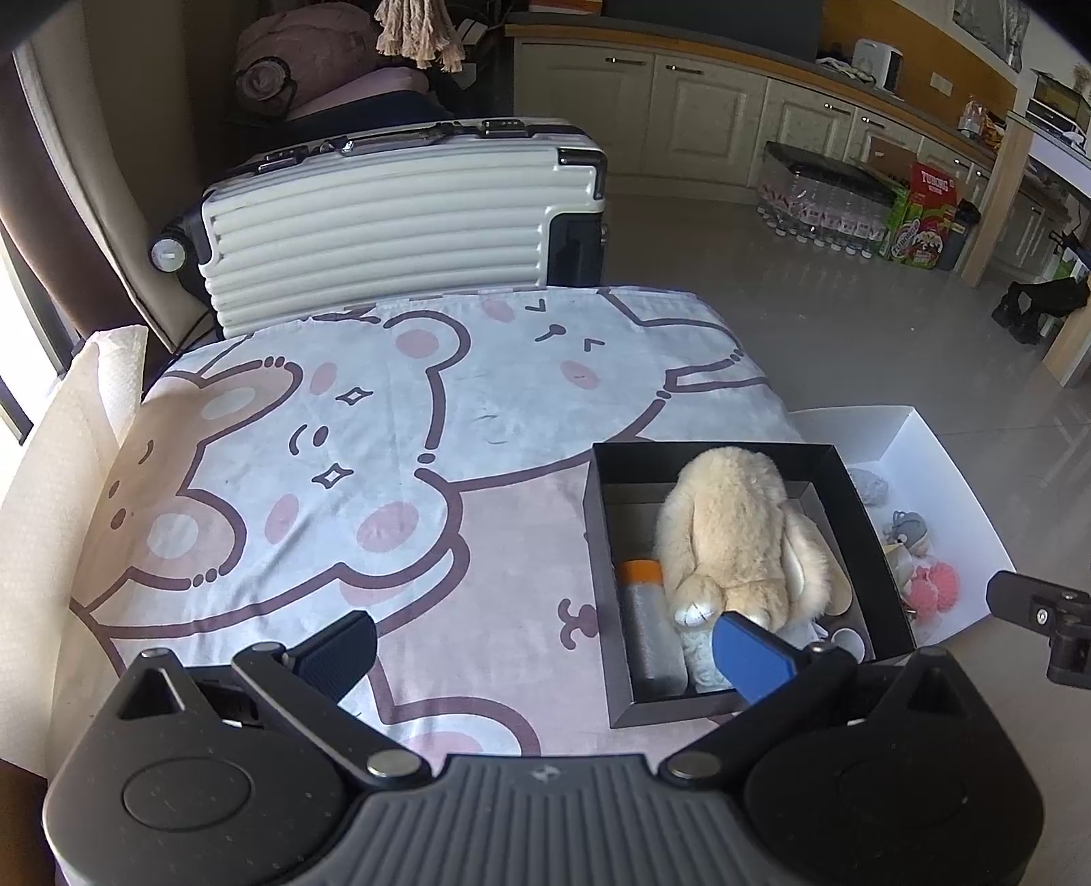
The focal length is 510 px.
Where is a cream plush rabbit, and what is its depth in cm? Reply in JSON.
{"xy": [737, 532], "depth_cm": 30.2}
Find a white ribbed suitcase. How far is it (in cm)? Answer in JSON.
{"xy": [396, 219], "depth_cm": 48.3}
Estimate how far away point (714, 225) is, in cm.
119.5
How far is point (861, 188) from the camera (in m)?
1.02
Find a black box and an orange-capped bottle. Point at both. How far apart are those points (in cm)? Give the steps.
Black box: pixel (601, 532), depth: about 31.9 cm
Orange-capped bottle: pixel (648, 621), depth: about 30.0 cm
Difference across the image: about 6.0 cm
Depth difference = 31.9 - 30.0 = 1.9 cm
Total distance = sqrt(difference across the image^2 + depth difference^2) = sqrt(6.0^2 + 1.9^2) = 6.3 cm
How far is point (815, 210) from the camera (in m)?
1.10
